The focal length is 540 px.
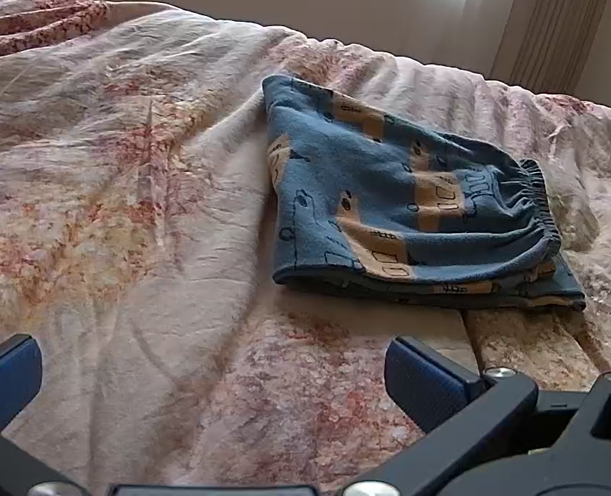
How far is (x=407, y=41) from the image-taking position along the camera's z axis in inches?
68.76

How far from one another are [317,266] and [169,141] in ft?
0.470

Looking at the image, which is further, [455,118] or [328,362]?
[455,118]

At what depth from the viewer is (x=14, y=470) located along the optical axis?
6.1 centimetres

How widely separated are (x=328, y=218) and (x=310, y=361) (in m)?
0.105

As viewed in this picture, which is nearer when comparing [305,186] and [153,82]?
[305,186]

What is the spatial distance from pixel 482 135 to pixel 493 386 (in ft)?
1.483

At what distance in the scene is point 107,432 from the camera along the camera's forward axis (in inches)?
7.92

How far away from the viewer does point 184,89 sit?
418 mm

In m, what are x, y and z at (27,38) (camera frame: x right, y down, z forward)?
(-0.238, -0.183, 0.402)

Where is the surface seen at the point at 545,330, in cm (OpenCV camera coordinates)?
(17.2, 6.0, 35.8)

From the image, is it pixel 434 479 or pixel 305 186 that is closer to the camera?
pixel 434 479

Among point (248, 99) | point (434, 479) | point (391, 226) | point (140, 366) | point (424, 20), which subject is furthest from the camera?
point (424, 20)

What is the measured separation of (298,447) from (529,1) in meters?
1.730

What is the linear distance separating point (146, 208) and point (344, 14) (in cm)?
157.3

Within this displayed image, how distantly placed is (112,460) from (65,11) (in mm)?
434

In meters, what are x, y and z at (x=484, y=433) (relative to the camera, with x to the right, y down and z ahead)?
(0.029, 0.030, 0.080)

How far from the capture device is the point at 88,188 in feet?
0.993

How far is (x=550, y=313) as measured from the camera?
0.376m

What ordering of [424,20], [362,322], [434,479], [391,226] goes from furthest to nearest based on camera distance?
[424,20], [391,226], [362,322], [434,479]

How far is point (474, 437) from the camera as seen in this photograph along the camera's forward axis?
0.079 m

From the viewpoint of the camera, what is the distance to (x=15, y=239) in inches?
9.98

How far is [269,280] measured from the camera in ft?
0.972
